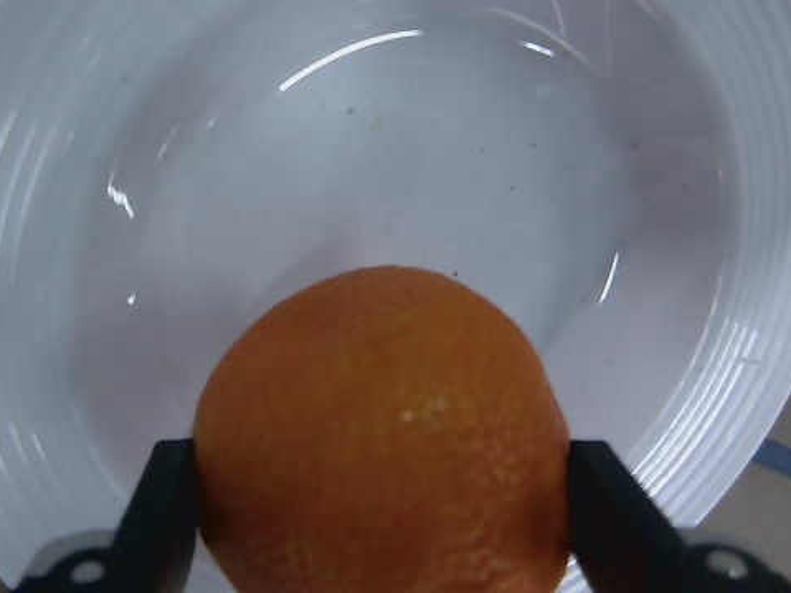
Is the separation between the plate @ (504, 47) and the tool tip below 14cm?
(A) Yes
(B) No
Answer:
(A) Yes
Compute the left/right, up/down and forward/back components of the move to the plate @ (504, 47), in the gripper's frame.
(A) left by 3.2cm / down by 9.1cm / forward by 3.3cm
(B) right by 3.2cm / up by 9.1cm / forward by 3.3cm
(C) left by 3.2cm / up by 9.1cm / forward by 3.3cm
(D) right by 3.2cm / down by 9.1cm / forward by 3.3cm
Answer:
(B) right by 3.2cm / up by 9.1cm / forward by 3.3cm
